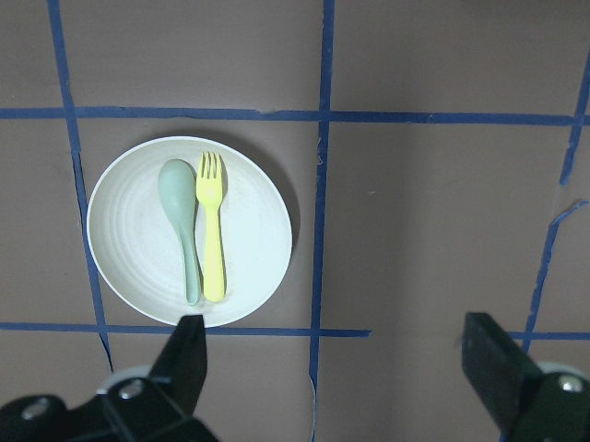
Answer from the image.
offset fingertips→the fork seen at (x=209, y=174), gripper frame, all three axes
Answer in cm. Left by 10.6 centimetres; up by 2.8 centimetres; forward by 26.2 centimetres.
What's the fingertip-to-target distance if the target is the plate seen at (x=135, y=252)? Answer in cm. Approx. 34.6 centimetres.
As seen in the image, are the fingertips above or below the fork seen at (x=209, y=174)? Below.
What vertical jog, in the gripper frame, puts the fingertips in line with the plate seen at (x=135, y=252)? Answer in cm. Down by 5.6 centimetres.
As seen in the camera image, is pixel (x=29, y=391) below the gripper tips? Yes.
